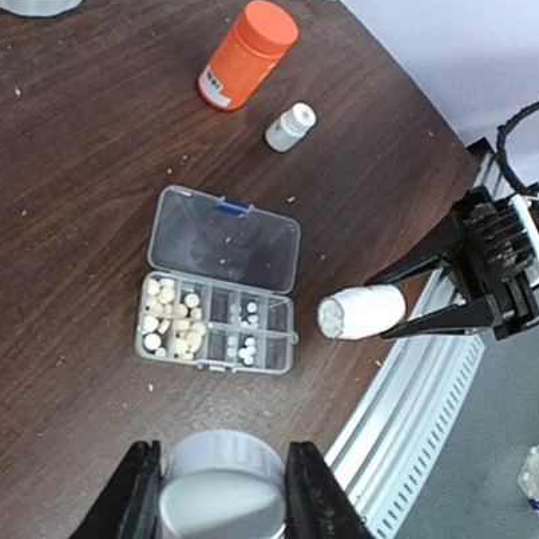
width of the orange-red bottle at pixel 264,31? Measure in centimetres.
I'd say 4.9 centimetres.
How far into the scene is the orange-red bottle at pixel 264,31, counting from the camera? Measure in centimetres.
That's 34.7 centimetres.
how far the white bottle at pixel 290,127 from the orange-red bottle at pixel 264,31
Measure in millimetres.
I'd say 103 millimetres.
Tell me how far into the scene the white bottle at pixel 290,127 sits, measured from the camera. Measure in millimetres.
The white bottle at pixel 290,127 sits about 420 millimetres away.
